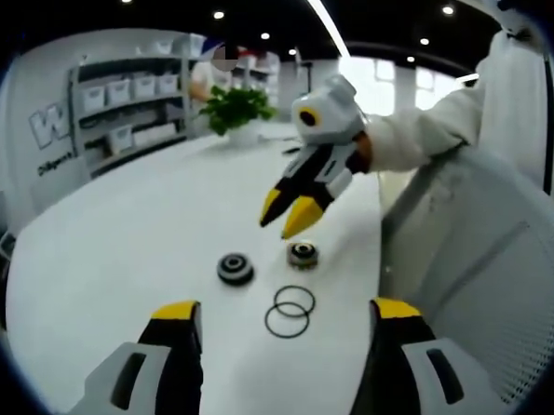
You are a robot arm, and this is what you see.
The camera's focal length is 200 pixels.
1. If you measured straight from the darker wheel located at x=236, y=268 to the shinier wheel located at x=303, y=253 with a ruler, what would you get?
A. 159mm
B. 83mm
B. 83mm
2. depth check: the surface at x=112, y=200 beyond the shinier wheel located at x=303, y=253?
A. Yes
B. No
A. Yes
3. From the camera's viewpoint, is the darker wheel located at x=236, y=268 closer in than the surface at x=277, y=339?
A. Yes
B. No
B. No
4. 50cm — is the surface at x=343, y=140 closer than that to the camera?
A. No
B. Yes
B. Yes
